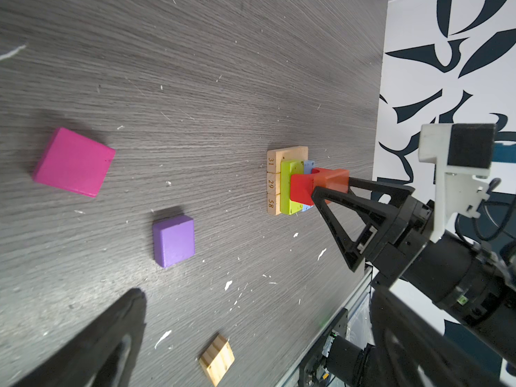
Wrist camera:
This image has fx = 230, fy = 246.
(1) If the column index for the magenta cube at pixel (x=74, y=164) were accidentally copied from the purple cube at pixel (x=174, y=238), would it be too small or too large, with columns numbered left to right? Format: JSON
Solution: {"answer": "too large"}
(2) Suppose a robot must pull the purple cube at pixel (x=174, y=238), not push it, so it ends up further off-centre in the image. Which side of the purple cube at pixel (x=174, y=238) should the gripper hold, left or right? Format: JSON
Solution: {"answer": "left"}
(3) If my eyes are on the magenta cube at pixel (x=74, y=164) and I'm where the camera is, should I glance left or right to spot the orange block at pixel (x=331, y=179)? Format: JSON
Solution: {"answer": "right"}
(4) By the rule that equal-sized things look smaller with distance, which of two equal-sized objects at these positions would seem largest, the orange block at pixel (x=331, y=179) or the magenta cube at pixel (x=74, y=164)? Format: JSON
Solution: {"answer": "the magenta cube"}
